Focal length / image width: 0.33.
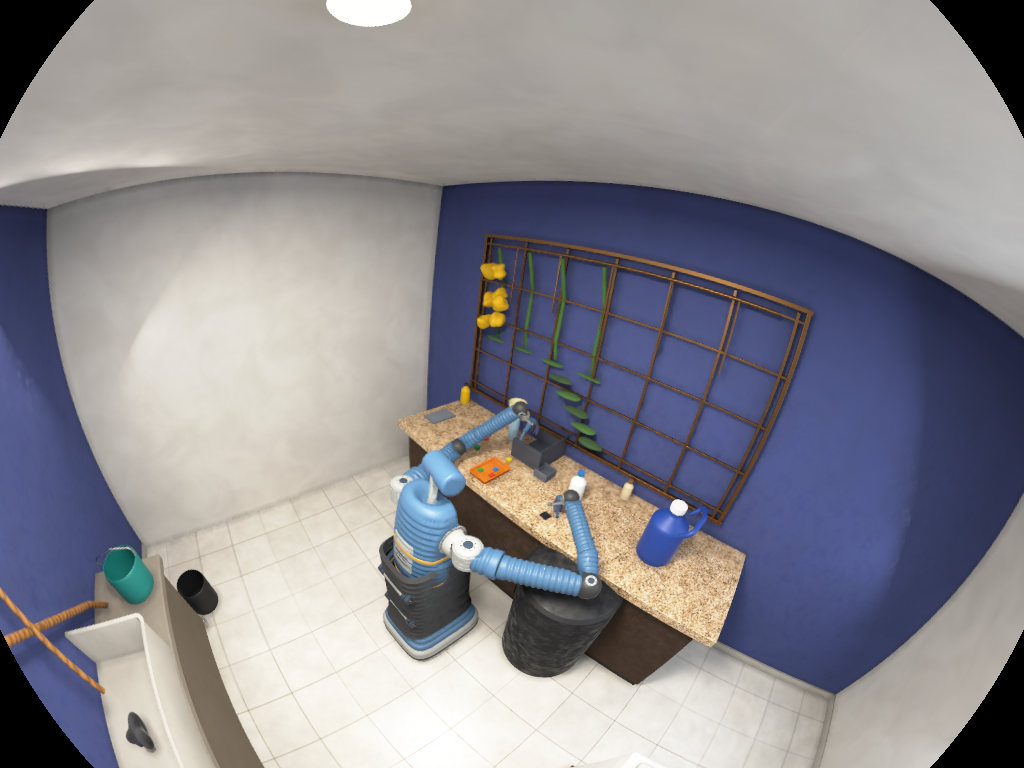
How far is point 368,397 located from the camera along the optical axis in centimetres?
290.4

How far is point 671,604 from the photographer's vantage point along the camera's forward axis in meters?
1.256

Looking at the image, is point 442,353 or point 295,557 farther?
point 442,353

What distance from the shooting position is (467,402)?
111.82 inches

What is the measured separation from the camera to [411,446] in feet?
8.334

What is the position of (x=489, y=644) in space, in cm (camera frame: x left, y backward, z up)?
(14.6, -176.7, -168.6)

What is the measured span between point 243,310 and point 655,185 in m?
2.675

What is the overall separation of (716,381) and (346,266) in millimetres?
2594

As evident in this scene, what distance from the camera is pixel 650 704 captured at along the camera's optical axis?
1.350m

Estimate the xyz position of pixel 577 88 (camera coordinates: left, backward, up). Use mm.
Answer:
(-164, -621, 740)

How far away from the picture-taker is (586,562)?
1264 mm

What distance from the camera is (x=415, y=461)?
2555 mm

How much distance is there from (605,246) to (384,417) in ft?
8.068

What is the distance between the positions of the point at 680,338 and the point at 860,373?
0.978 m

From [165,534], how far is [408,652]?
2.327 m

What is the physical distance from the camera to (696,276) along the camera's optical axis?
1454 millimetres

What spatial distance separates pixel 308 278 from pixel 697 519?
3065 mm

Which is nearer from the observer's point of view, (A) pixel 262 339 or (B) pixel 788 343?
(B) pixel 788 343

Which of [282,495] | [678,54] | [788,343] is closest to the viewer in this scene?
[678,54]

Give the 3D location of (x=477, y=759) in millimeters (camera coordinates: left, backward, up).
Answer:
(185, -1024, -2010)

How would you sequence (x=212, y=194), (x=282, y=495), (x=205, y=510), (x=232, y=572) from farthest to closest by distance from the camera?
(x=282, y=495) > (x=205, y=510) > (x=232, y=572) > (x=212, y=194)

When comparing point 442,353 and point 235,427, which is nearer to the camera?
point 235,427

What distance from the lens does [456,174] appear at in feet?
6.690
